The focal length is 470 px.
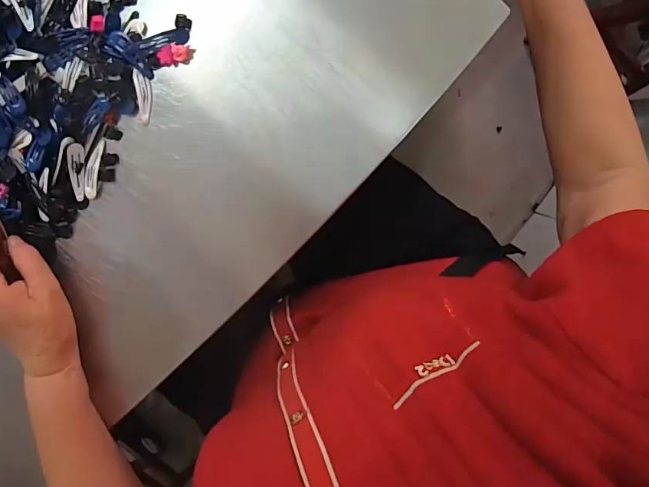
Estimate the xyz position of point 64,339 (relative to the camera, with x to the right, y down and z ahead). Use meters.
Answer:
(-0.197, 0.082, 0.322)

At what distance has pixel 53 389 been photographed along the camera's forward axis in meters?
0.33

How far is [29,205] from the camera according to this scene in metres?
0.32

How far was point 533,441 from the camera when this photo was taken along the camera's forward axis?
187 millimetres

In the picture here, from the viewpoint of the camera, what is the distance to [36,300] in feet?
1.00

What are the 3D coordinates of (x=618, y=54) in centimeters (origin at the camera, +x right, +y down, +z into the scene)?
(71.5, -40.1, 89.3)

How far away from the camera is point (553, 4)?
0.31m

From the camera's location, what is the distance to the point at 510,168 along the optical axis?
1.13 m

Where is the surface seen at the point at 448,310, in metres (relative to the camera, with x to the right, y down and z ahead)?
(0.078, 0.043, 0.288)

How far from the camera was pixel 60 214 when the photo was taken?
1.076 feet

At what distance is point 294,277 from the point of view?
525 mm

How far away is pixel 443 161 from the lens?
107.0cm
